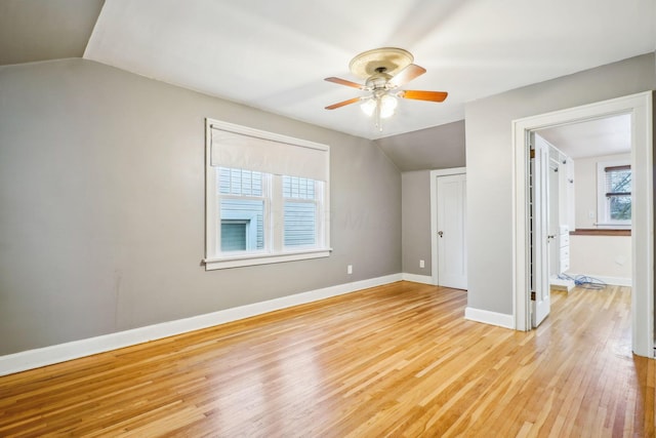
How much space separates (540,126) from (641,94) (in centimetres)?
72

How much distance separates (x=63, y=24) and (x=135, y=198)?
140 centimetres

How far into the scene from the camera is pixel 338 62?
270cm

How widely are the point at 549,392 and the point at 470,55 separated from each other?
257 centimetres

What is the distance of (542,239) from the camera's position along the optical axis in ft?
11.5

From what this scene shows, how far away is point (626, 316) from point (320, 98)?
437 cm

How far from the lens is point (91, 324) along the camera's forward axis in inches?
107

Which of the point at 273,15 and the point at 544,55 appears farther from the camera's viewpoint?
the point at 544,55

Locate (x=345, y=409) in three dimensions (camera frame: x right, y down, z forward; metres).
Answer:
(0.11, 1.17, 1.94)

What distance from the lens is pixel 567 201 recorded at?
577 cm

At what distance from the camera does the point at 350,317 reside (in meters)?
3.75

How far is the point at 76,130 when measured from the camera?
8.77 ft

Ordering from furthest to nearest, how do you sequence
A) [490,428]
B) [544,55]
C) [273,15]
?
[544,55]
[273,15]
[490,428]

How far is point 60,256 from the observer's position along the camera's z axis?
2594 millimetres

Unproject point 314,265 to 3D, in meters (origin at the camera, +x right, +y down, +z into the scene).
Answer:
(-0.20, 0.66, 4.53)

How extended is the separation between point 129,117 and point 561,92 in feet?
13.4

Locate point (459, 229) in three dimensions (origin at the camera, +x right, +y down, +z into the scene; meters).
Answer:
(2.21, 0.17, 5.29)

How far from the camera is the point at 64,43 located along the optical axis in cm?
237

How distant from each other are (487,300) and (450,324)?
50cm

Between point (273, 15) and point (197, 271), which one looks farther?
point (197, 271)

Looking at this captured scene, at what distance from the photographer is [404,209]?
599 centimetres

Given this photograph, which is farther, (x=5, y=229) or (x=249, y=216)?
(x=249, y=216)

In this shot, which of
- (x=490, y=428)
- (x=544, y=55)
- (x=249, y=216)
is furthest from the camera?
(x=249, y=216)
